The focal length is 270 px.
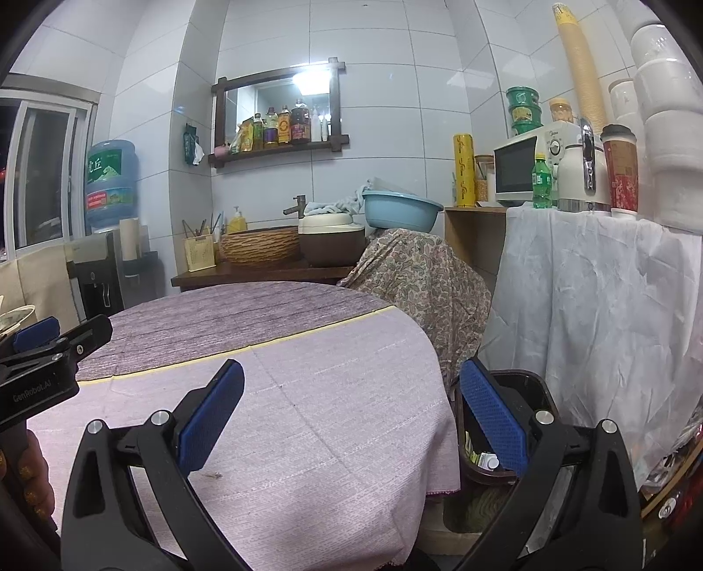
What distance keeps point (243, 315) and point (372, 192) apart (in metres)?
0.716

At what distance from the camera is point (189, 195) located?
1.110 m

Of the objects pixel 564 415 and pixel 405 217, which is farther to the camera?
pixel 405 217

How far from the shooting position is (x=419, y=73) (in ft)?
3.789

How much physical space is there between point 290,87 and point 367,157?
0.623 metres

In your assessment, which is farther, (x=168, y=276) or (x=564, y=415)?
(x=168, y=276)

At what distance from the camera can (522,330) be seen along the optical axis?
60.9cm

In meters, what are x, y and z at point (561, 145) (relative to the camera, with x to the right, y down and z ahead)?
(0.580, -0.383, 0.507)

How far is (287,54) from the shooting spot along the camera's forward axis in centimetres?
112.1

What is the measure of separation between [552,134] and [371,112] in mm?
971

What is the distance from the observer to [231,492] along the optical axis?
154mm

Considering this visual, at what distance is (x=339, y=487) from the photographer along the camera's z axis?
17.0 centimetres

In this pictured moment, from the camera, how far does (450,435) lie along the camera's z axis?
0.257 metres

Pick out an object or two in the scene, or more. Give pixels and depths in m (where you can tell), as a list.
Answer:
- small carton (483,461)
- dark bin (534,387): 0.471 m

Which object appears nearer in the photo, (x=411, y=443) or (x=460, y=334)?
(x=411, y=443)

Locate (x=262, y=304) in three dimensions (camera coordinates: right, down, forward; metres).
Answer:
(-0.207, 0.049, 0.593)

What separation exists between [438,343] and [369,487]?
0.920 meters

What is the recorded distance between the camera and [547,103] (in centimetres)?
69.7
